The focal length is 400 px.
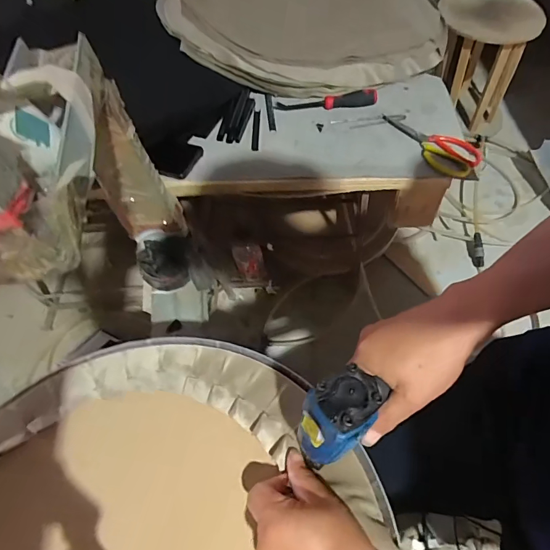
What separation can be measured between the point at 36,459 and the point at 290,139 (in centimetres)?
58.0

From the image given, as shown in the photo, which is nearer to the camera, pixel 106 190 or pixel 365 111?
pixel 106 190

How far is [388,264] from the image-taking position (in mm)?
1082

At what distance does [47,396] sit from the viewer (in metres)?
0.495

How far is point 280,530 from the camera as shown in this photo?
12.85 inches

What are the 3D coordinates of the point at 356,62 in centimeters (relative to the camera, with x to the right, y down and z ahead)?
(16.7, -42.7, 78.1)

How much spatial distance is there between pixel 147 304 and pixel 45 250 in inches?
18.50

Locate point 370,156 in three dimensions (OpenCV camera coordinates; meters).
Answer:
(0.174, -0.211, 0.694)

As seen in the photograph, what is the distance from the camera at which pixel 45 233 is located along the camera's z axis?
30.1 cm

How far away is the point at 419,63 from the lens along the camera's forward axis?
793mm

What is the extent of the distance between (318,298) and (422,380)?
0.780m

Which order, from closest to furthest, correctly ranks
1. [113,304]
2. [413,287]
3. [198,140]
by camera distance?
[198,140] → [413,287] → [113,304]

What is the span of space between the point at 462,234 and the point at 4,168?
1.126 meters

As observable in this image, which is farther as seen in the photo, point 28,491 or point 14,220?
point 28,491

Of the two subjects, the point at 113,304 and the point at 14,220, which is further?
the point at 113,304

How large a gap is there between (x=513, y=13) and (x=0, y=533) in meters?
1.524

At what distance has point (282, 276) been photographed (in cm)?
107.4

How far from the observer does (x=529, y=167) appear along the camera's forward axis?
1231 millimetres

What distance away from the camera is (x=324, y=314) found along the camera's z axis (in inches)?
42.84

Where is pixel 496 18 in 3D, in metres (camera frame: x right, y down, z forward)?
(0.640, -0.741, 1.056)

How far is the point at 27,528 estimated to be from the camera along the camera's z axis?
0.464 metres

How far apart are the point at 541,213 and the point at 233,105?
38.35 inches

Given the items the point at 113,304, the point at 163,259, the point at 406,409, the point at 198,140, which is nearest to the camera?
the point at 406,409
